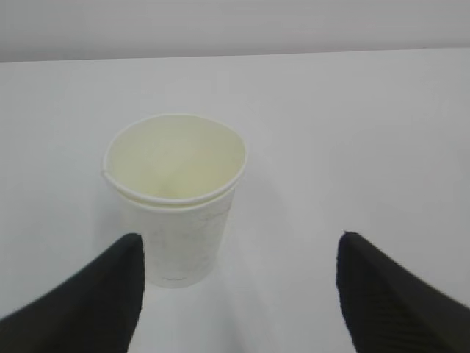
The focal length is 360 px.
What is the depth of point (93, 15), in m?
0.430
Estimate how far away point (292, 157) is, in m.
0.328
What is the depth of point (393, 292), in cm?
8.2
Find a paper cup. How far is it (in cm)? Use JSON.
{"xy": [173, 167], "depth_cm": 22.8}
